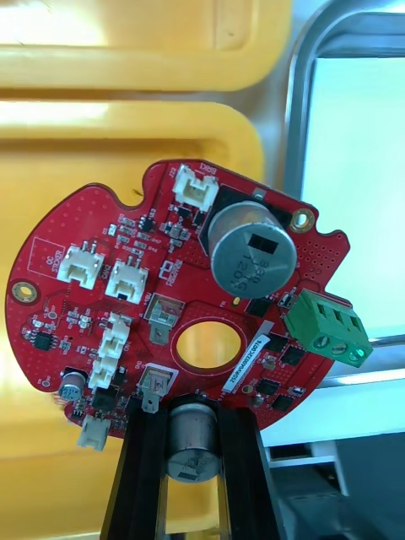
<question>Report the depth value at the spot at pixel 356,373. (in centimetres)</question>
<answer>29.2cm.</answer>
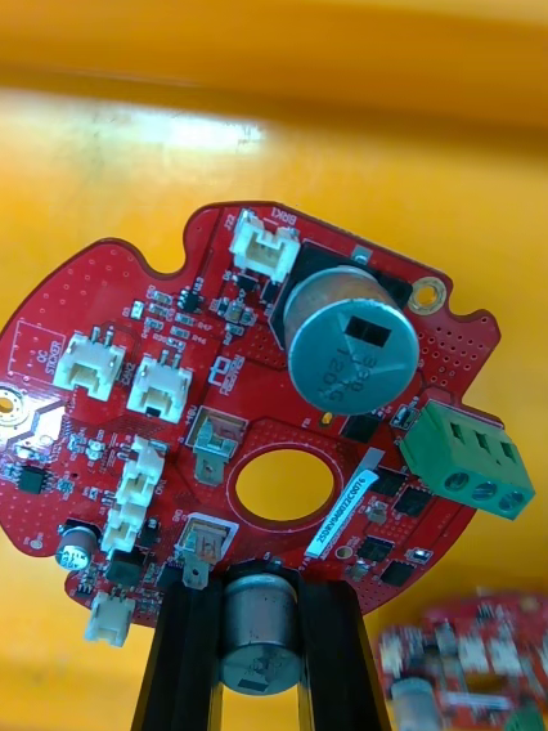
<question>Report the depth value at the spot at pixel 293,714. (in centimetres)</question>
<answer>21.5cm.</answer>
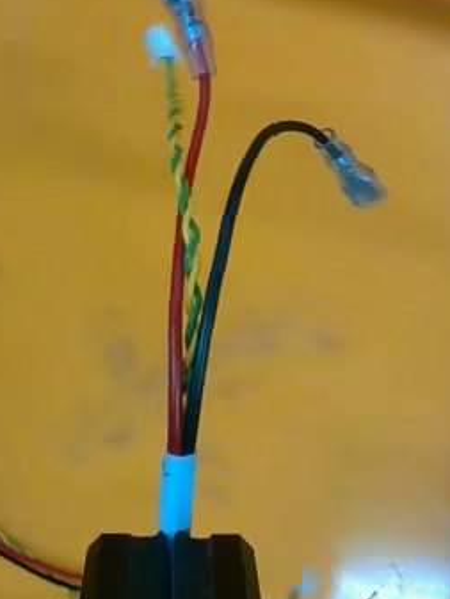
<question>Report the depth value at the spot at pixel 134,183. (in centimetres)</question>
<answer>21.3cm.</answer>
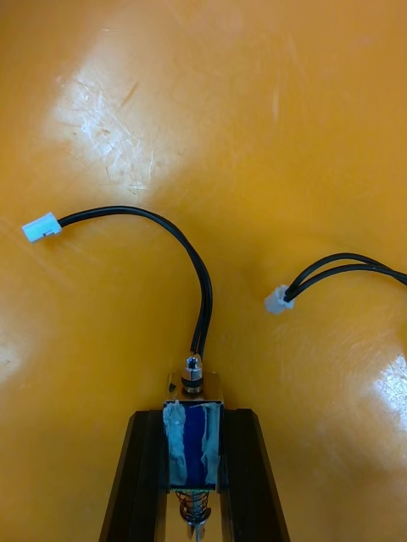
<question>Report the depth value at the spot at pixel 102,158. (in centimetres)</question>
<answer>9.2cm.</answer>
